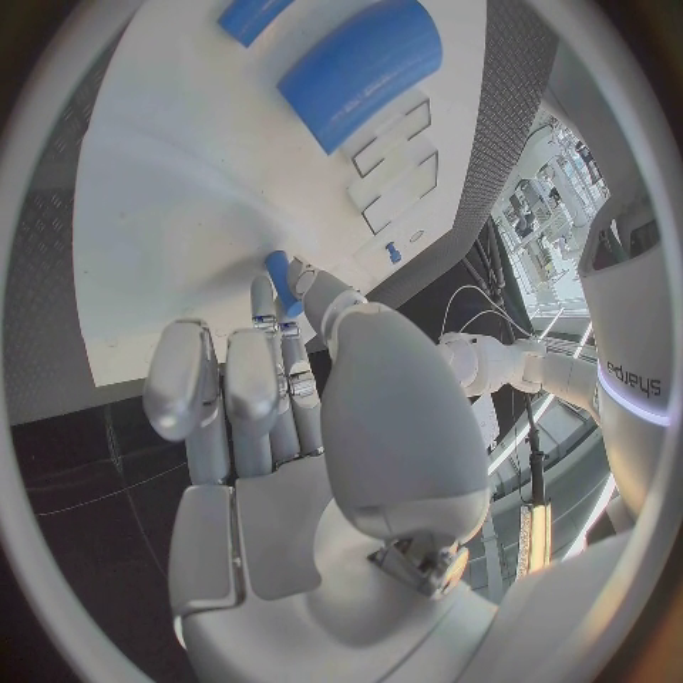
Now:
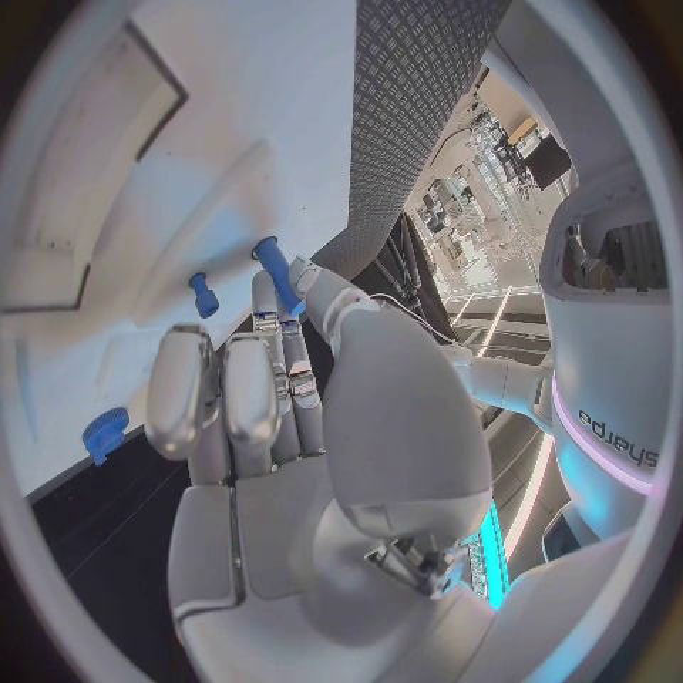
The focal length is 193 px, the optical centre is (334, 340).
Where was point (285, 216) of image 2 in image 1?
[425, 220]
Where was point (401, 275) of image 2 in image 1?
[487, 274]
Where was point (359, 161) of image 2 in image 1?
[462, 191]
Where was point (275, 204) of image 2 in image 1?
[424, 214]
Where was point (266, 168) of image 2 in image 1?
[427, 198]
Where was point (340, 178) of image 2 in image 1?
[452, 201]
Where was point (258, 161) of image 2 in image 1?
[426, 196]
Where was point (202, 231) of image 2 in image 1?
[400, 221]
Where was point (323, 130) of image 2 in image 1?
[450, 182]
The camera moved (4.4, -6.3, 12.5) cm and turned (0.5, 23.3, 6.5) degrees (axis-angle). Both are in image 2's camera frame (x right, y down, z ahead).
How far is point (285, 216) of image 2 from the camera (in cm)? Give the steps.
Same point in image 1: (425, 220)
Lens distortion: too large to triangulate
Depth ≈ 12.3 cm
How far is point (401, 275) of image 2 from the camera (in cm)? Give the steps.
Same point in image 1: (487, 274)
Lens distortion: too large to triangulate
Depth ≈ 69.7 cm
